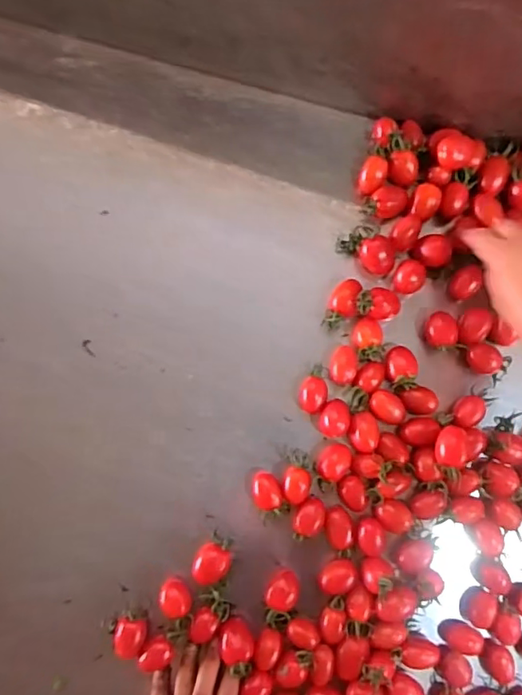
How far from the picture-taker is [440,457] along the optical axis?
45.1 cm

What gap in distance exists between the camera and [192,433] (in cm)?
49.9

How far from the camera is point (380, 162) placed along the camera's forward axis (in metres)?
0.504

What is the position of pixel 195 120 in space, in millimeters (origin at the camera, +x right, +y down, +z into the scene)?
(-59, -212, 537)

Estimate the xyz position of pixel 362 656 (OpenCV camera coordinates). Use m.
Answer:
(0.089, 0.272, 0.444)

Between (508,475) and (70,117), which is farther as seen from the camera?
(70,117)

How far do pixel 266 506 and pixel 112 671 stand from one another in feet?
0.656

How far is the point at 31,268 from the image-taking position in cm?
51.6

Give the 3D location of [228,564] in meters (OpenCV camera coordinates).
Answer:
(-0.028, 0.194, 0.468)

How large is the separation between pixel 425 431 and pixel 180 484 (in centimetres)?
22.9

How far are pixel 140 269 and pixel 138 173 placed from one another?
85 mm

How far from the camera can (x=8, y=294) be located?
0.508 meters

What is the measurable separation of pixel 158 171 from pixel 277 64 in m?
0.139

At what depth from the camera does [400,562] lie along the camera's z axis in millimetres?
454

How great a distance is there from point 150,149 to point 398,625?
482mm

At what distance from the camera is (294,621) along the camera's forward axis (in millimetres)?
457

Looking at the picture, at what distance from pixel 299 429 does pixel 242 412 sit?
0.185 feet

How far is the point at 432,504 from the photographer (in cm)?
46.4

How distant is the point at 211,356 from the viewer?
0.509 m

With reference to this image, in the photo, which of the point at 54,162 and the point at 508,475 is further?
the point at 54,162
